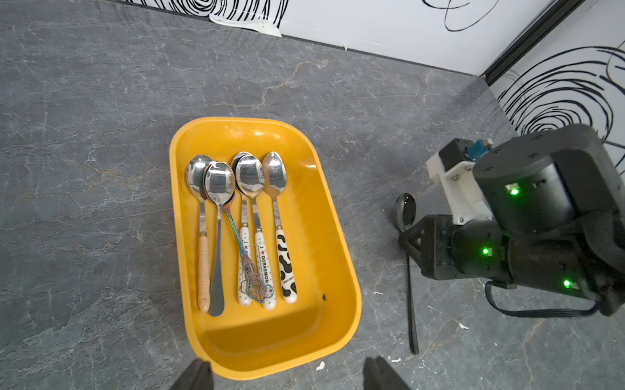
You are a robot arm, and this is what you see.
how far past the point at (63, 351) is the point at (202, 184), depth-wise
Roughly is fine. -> 11 cm.
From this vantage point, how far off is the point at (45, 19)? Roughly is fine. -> 35 cm.
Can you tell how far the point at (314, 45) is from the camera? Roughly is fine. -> 56 cm.
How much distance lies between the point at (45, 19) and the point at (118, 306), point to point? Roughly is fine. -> 38 cm.
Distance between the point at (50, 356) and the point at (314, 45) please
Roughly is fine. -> 59 cm.
